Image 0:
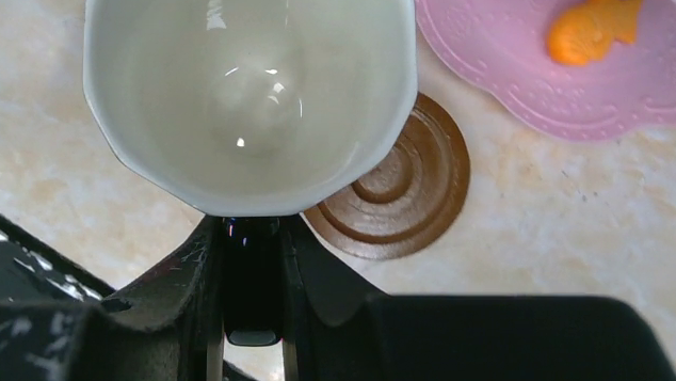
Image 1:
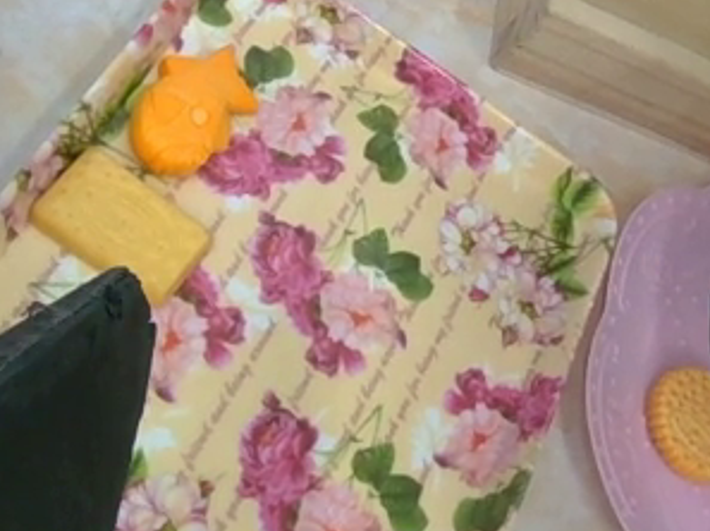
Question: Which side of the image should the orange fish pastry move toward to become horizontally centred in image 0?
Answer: Left.

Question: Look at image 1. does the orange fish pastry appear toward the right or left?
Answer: Left.

